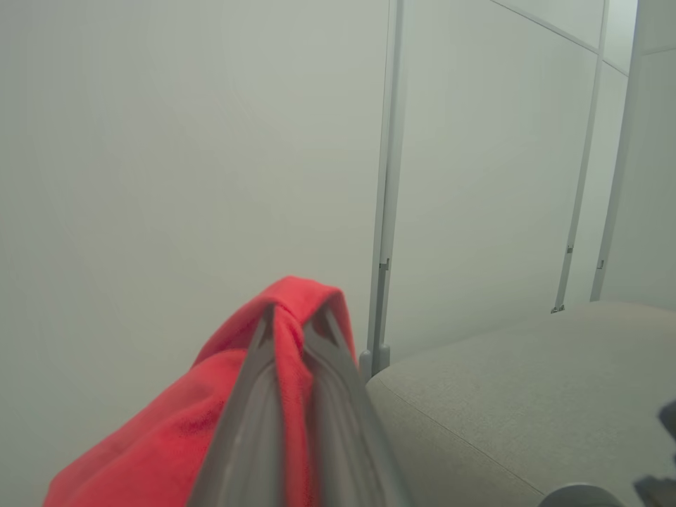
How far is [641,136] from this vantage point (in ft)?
4.146

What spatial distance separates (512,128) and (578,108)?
42.2 centimetres

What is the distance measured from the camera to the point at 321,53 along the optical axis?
741 millimetres

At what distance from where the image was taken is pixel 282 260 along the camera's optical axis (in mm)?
779

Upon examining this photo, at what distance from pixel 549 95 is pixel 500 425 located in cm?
117.0

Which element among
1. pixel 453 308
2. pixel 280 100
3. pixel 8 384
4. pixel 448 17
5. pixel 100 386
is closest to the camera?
pixel 8 384

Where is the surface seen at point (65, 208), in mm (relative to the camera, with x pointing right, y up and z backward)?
(-446, 75, -515)

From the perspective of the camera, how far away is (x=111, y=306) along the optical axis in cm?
57.9

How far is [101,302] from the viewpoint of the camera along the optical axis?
0.567 meters

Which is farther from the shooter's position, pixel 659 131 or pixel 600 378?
pixel 659 131

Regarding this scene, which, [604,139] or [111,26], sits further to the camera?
[604,139]

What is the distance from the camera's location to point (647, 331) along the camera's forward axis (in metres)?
0.891

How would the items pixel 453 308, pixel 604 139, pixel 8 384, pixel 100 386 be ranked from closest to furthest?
pixel 8 384, pixel 100 386, pixel 453 308, pixel 604 139

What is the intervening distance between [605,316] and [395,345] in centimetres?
59.3

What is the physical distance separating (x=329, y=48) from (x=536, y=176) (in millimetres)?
905

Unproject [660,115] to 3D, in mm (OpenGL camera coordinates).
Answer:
(1079, 464, -1214)

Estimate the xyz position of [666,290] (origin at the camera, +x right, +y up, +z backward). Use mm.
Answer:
(1129, -128, -1232)

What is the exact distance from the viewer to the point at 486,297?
1.257 metres

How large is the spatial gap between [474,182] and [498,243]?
0.853ft

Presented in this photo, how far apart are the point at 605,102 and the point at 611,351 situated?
119.2 cm

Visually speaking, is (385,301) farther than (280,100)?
Yes

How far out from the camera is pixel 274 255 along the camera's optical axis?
76.6cm

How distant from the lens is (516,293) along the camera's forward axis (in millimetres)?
1362
